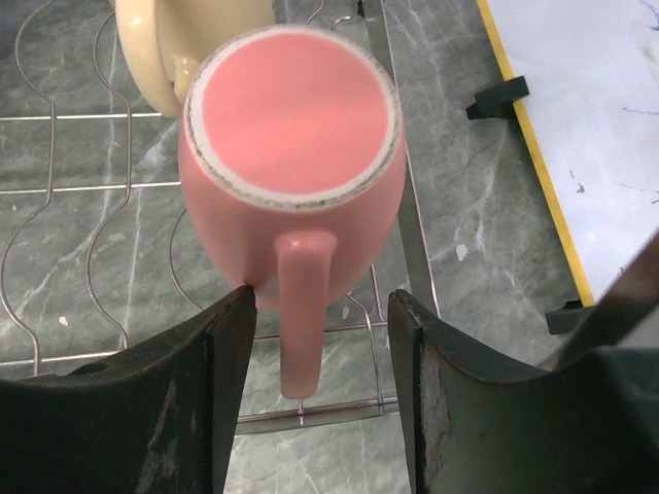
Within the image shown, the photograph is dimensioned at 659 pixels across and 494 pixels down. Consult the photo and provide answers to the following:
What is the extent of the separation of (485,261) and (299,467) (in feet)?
0.55

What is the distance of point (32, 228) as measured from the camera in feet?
0.78

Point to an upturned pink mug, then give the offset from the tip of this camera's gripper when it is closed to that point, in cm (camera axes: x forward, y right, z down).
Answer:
(292, 113), offset (-4.4, -0.8, -5.1)

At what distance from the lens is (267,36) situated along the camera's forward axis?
0.11 metres

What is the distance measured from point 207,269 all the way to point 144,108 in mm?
116

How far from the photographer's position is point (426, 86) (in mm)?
290

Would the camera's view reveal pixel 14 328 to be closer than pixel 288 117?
No

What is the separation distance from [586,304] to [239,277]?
0.677ft

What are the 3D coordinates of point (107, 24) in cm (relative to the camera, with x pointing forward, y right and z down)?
(27.3, -15.6, -15.0)

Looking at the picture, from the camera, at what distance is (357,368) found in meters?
0.24

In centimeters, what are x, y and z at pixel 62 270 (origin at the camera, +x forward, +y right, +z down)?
(23.3, -16.0, 1.5)

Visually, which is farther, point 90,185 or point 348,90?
point 90,185

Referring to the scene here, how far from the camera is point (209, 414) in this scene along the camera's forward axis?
9.7 cm

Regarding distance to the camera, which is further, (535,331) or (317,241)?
(535,331)

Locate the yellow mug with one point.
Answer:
(186,41)

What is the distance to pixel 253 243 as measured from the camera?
0.370ft

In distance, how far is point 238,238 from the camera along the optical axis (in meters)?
0.11

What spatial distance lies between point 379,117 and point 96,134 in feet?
0.73

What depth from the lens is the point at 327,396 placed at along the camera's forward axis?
234mm
